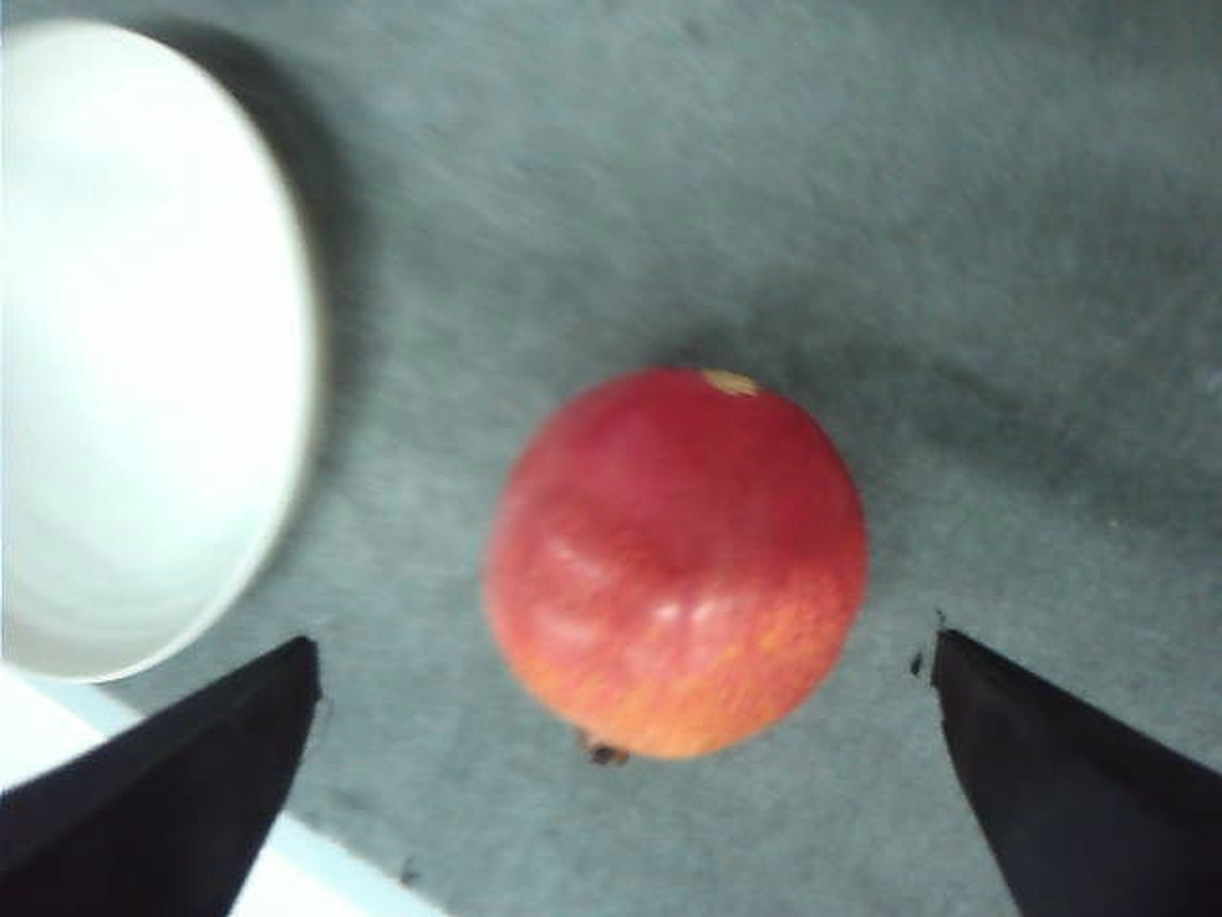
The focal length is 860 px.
1. the fruit how wide
Tell me briefly.
Approximately 3.0 inches.
